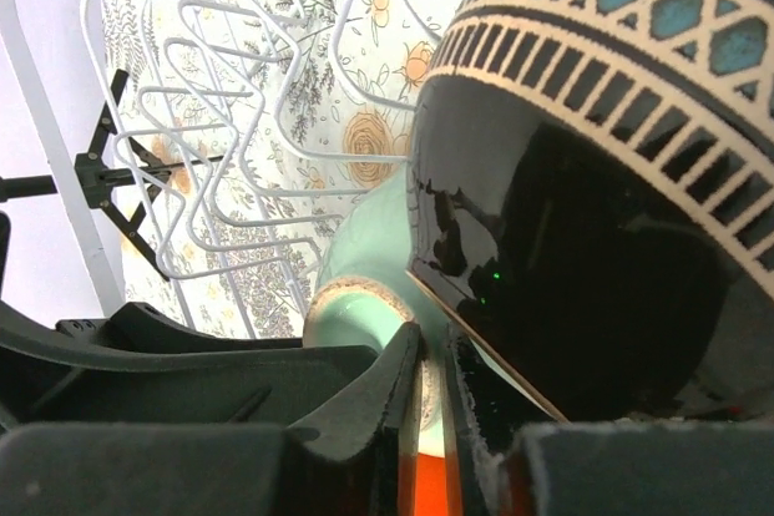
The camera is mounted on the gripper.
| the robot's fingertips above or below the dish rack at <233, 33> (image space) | below |
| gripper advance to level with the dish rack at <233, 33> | 0.25 meters |
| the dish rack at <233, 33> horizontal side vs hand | left |
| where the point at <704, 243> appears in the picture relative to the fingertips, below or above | above |
